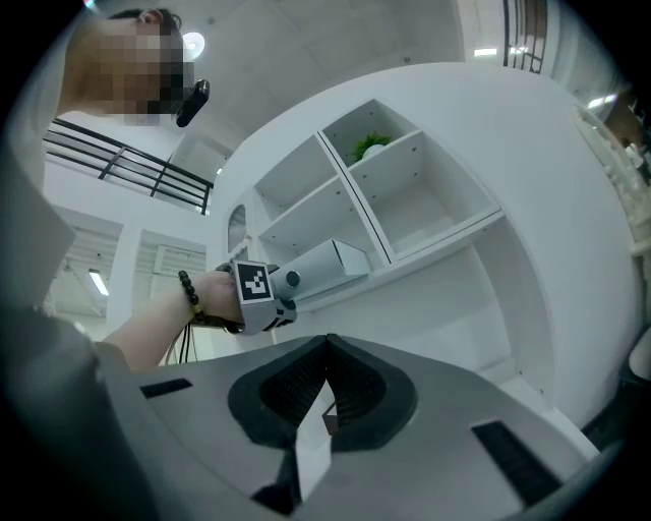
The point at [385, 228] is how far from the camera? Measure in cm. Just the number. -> 58
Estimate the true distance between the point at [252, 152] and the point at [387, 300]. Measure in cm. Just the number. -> 192
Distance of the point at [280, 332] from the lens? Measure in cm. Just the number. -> 47
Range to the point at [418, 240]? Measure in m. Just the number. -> 0.51
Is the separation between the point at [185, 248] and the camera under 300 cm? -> yes
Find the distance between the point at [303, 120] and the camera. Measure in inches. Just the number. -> 41
